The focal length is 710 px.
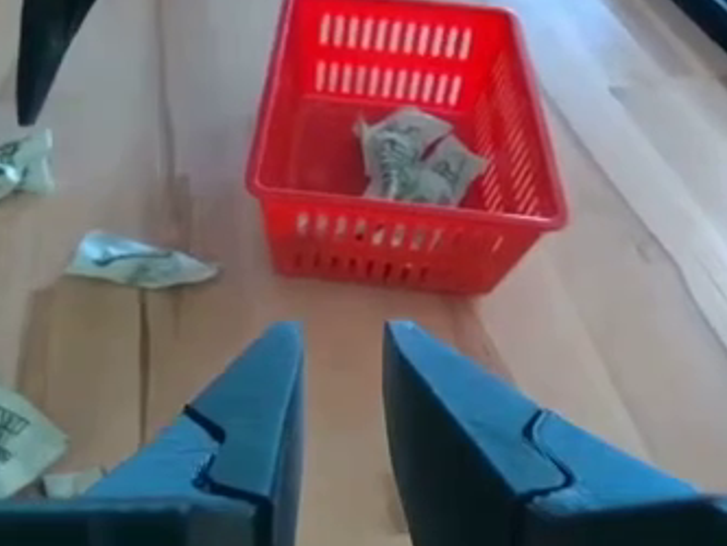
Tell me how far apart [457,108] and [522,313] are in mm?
130

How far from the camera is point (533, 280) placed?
0.311 metres

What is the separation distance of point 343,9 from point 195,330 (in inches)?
6.98

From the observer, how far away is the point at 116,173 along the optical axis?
0.318 meters

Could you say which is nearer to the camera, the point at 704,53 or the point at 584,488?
the point at 584,488

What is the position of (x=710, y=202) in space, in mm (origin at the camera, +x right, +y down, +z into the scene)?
(167, -35, 361)

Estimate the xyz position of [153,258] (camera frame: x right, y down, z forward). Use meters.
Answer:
(-0.082, -0.006, 0.272)

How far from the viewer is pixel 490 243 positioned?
26.3cm

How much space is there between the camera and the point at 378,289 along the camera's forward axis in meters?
0.295

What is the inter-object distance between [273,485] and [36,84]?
0.280 metres

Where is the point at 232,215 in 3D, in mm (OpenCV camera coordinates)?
(-59, -26, 312)

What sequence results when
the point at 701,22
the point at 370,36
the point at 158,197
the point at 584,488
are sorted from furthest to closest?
the point at 701,22 → the point at 370,36 → the point at 158,197 → the point at 584,488

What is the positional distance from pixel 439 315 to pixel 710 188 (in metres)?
0.171

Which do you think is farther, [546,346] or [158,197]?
[158,197]

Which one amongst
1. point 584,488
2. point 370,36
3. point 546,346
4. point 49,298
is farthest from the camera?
point 370,36

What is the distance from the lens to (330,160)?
341 millimetres

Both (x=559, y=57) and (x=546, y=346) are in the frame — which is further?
(x=559, y=57)

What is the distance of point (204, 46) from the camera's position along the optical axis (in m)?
0.397

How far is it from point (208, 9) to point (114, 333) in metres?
0.247

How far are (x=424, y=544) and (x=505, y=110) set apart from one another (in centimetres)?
26.7

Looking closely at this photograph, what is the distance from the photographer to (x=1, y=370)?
245mm

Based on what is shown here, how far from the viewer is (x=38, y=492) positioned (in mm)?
219

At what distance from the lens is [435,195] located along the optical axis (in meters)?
0.317
